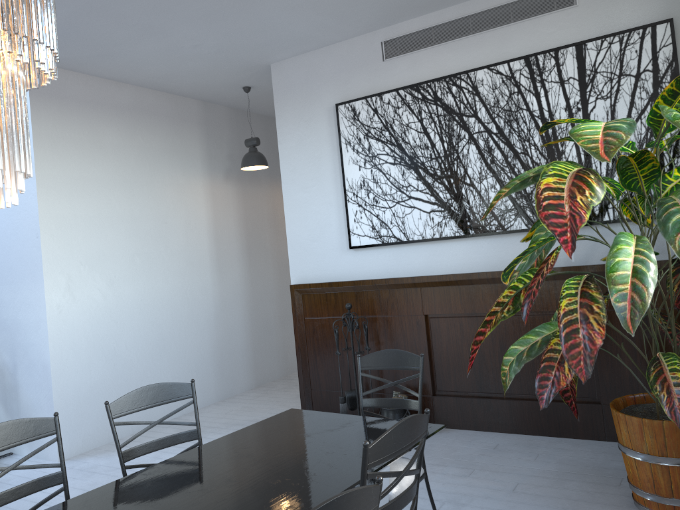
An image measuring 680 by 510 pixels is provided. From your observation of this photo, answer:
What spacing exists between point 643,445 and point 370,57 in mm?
3517

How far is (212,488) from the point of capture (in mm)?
2056

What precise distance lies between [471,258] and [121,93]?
3648mm

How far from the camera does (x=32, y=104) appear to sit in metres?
4.89

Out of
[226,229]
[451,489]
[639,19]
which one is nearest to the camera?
[451,489]

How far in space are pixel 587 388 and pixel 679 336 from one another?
2.51ft

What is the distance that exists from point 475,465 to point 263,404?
2.76m

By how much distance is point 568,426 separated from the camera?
419cm

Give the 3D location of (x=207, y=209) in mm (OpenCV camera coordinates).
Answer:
(-1461, -241, 6489)

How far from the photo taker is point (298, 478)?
207cm

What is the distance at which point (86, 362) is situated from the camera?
5.07 meters

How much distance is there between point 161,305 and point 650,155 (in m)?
4.61

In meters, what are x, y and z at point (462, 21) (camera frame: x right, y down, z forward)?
(0.95, -1.63, 4.56)

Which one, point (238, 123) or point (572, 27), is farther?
point (238, 123)

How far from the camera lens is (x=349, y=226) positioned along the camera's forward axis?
16.8 ft

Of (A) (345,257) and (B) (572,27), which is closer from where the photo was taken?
(B) (572,27)

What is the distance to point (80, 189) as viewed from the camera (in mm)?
5190

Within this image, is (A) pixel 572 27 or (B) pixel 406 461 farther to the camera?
(A) pixel 572 27

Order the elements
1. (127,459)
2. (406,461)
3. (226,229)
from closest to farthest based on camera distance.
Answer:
(127,459)
(406,461)
(226,229)

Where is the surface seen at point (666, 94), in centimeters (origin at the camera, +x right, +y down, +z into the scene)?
(153, -64, 276)

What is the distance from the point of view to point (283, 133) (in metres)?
5.51

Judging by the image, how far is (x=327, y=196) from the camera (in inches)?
207

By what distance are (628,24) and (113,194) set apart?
14.6ft
